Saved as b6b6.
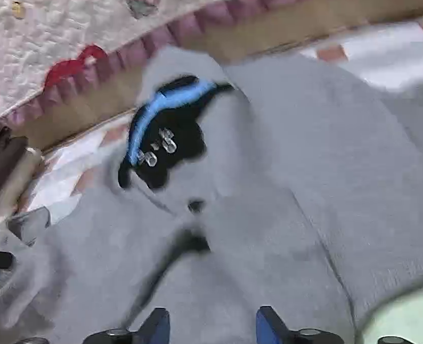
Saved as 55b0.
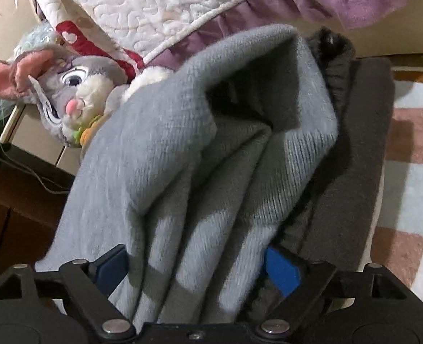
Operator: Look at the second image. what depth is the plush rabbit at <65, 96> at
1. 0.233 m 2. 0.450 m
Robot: 2. 0.450 m
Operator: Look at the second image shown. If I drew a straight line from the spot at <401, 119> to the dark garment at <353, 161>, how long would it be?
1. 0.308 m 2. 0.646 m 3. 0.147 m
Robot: 3. 0.147 m
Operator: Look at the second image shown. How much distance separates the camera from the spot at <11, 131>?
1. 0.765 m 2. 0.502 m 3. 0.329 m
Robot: 2. 0.502 m
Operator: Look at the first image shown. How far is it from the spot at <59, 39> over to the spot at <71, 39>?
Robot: 0.027 m.
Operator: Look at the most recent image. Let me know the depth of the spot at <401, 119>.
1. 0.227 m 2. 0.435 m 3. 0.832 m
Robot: 1. 0.227 m
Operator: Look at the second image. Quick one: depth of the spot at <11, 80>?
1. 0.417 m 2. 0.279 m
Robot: 1. 0.417 m
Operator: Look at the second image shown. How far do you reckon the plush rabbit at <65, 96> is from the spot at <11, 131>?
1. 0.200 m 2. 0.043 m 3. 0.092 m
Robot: 1. 0.200 m
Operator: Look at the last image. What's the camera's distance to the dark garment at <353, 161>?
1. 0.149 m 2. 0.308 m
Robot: 1. 0.149 m
